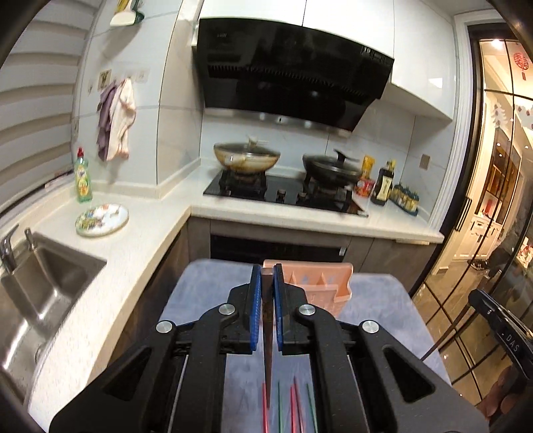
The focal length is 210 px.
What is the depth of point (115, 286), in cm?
32.8
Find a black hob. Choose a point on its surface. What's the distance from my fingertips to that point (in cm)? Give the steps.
Where the fingertips would meet: pixel (266, 269), depth ≈ 13.1 cm
Black hob: pixel (262, 187), depth ≈ 98.2 cm
Forward = object depth - fingertip depth = 98.2 - 13.1 = 85.1 cm
Right of the fingertips ≈ -2.4 cm
Down from the fingertips ≈ -17.5 cm
Total distance = √(forward² + right² + down²) = √(85.1² + (-2.4)² + (-17.5)²) = 86.9 cm
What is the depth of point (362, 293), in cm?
51.6
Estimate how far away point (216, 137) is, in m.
1.17
